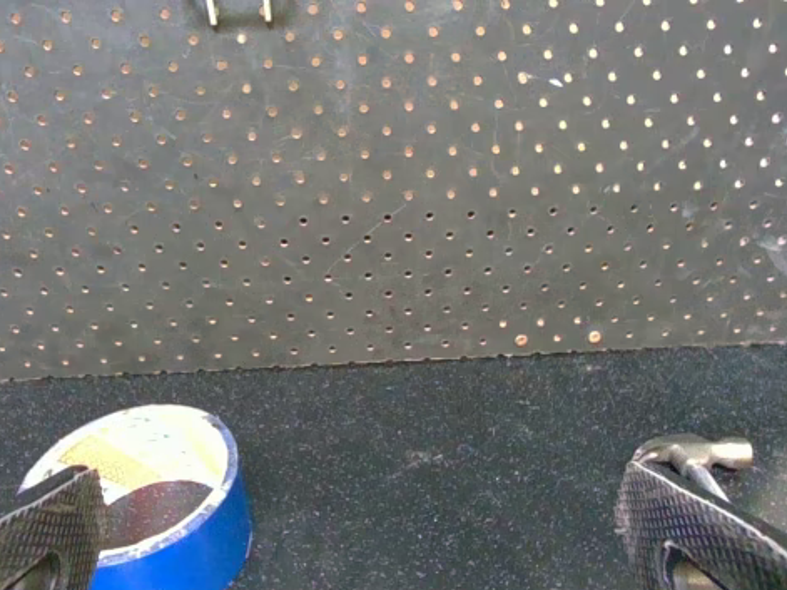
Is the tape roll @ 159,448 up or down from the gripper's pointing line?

Move the gripper down.

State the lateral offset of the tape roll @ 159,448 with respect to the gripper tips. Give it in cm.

10.9 cm left, roughly.

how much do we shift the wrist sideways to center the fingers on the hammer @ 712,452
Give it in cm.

About 18.1 cm right.

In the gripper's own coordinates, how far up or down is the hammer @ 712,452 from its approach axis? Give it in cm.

The gripper should go 12.9 cm down.

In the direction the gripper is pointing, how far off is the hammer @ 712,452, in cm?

Still 14.6 cm.

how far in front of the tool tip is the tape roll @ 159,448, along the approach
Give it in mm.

Around 140 mm forward.

